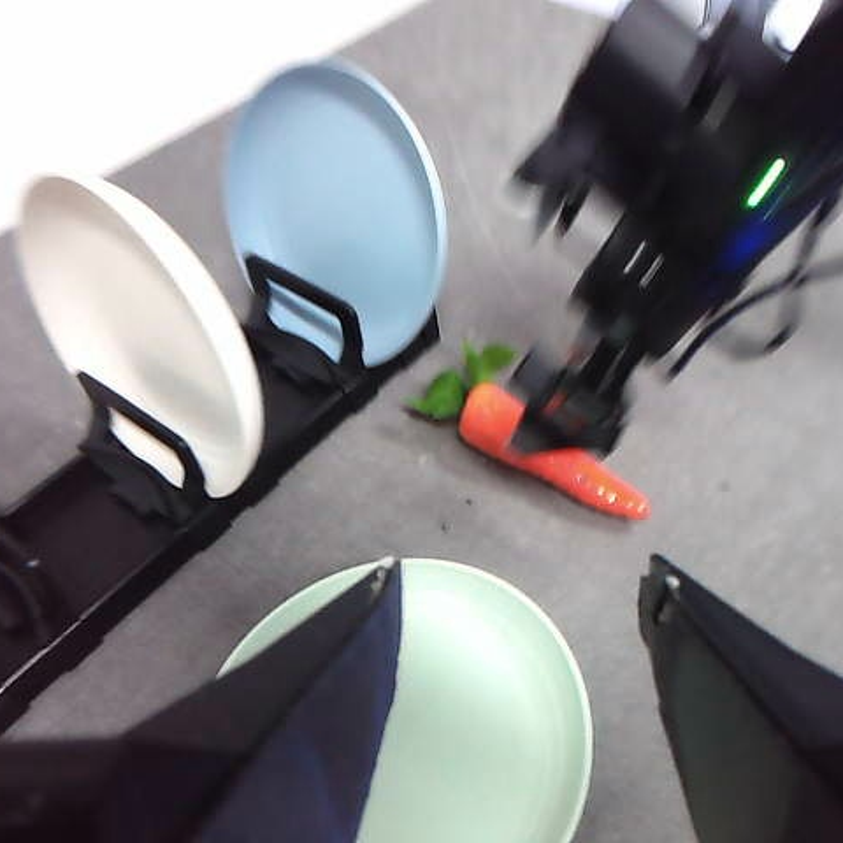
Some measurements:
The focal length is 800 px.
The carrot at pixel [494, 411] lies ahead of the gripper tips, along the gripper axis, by 37.7 cm.
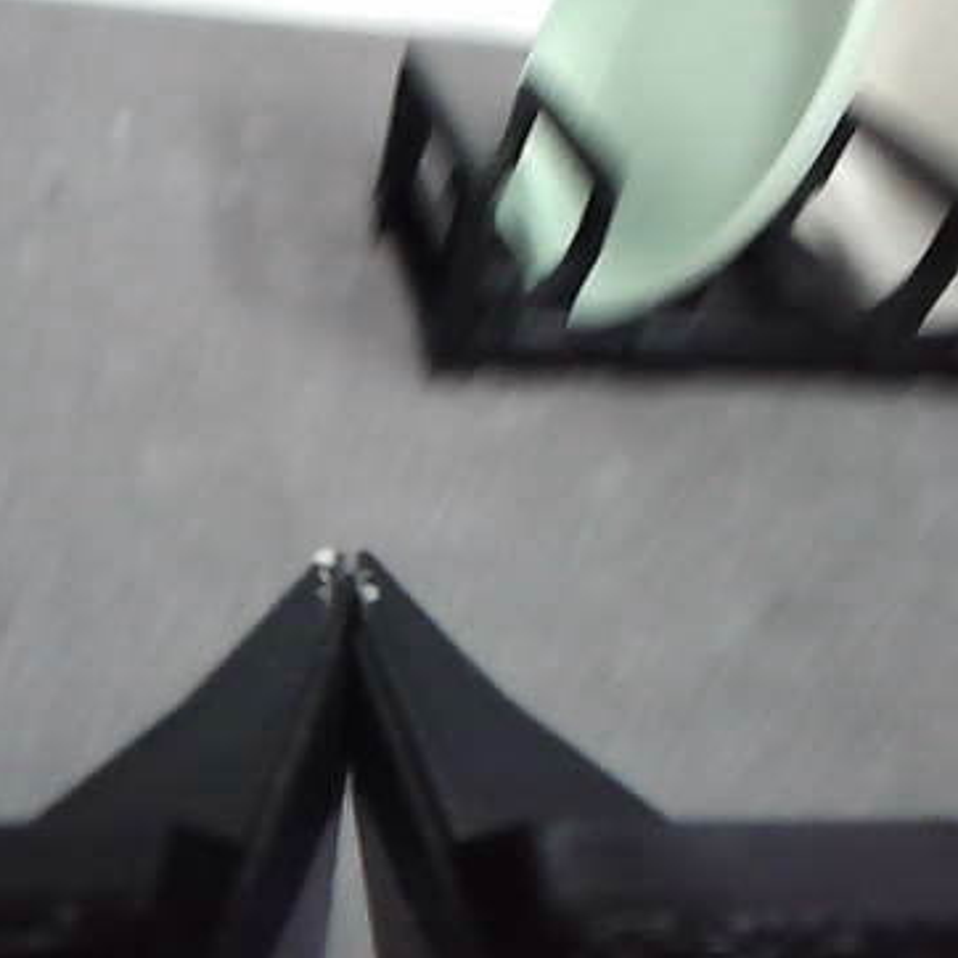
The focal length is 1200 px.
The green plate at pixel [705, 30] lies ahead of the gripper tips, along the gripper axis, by 35.6 cm.
